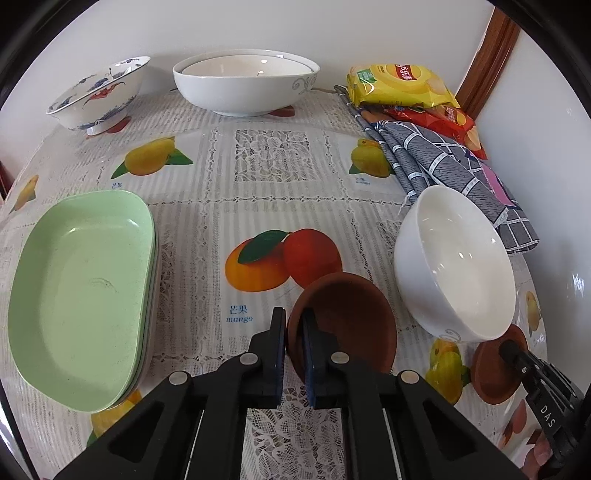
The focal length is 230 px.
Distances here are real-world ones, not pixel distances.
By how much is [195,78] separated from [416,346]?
12.59 inches

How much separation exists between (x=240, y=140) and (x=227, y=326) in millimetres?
186

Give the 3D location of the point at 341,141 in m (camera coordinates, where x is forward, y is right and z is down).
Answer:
(0.237, 0.058, -0.135)

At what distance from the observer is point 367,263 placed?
17.1cm

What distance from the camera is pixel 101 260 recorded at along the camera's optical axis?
12.0 centimetres

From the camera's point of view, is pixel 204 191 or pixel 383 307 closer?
pixel 383 307

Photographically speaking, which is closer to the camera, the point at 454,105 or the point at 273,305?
the point at 273,305

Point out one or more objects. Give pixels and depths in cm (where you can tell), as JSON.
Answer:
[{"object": "deep white bowl", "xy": [454, 266], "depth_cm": 16.8}, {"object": "blue-and-red patterned bowl", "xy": [98, 92]}]

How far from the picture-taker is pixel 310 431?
0.357ft

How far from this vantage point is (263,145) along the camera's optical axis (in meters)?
0.21

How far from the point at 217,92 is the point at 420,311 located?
26.7cm

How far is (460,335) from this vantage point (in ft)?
0.33

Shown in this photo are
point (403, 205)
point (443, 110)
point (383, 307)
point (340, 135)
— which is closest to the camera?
point (383, 307)

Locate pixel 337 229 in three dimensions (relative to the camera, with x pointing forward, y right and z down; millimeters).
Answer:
(181, 37, -23)

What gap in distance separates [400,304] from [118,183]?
0.28 m

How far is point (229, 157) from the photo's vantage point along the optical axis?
0.656 ft

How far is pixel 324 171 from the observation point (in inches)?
8.35

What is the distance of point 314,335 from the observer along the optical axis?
0.09 m
